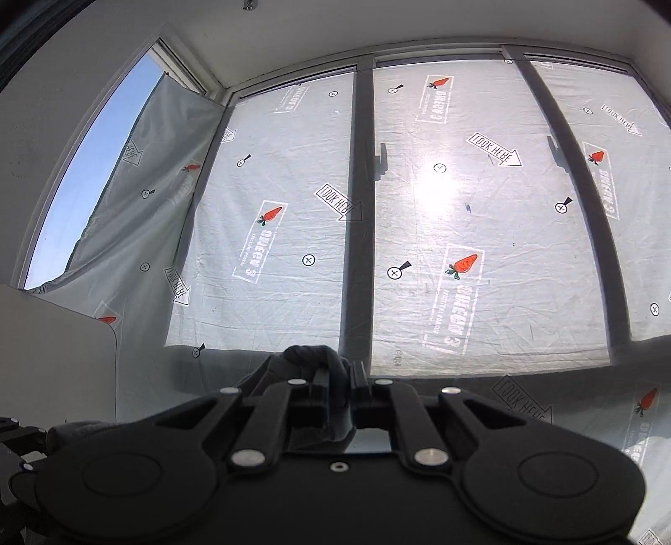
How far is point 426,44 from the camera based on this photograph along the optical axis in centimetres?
81.7

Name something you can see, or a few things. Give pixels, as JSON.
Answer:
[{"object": "covered window", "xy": [482, 218]}]

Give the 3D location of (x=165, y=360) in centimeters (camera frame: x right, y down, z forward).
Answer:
(-46.8, 18.6, 71.7)

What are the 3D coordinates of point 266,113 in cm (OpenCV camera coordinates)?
(-25.9, -60.5, 92.8)

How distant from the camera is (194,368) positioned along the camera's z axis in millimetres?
681

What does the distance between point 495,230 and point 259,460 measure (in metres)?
0.643

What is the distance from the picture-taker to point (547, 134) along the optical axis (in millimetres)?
593

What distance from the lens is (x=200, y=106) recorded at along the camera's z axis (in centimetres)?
94.1

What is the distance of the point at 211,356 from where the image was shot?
67.8cm

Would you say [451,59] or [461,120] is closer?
[461,120]

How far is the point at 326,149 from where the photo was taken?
776mm

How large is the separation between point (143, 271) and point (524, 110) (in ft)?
3.674

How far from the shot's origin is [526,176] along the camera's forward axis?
0.589 m

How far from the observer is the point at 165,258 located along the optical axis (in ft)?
2.598

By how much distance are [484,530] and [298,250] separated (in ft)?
2.263

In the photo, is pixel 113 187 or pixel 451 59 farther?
pixel 451 59

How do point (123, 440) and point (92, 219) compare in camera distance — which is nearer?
point (123, 440)

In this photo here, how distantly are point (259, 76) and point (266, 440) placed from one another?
1367 millimetres
